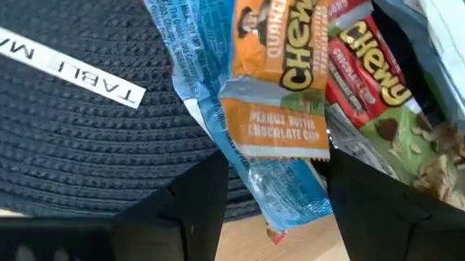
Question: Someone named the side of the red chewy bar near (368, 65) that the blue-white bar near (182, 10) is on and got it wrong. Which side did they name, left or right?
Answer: right

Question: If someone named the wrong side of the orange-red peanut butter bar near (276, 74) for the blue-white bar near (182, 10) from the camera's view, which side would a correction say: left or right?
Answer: left

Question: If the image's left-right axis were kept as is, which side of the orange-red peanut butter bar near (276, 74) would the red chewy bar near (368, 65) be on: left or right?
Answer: right

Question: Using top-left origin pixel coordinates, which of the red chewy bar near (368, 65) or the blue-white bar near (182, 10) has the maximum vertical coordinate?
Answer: the red chewy bar

